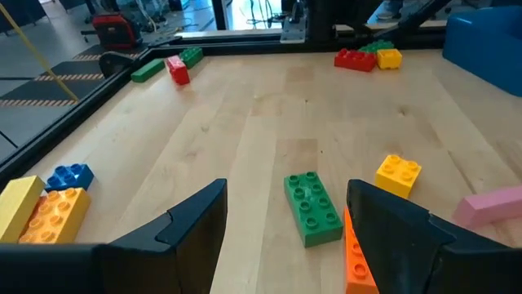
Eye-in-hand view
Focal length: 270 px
Operator: Let's figure out how wide the green block at (314, 207) is. Use cm.
Robot: 3.4
Operator: How long would a straight line from the pink bar at (496, 205) to the small yellow block at (398, 175) be (cm)?
Robot: 7.1
Operator: Compute the depth of the small yellow block at (398, 175) in camera coordinates. Use cm.
Robot: 24.0
Operator: From the image, estimate how long the green block at (314, 207) really is. Use cm.
Robot: 6.6
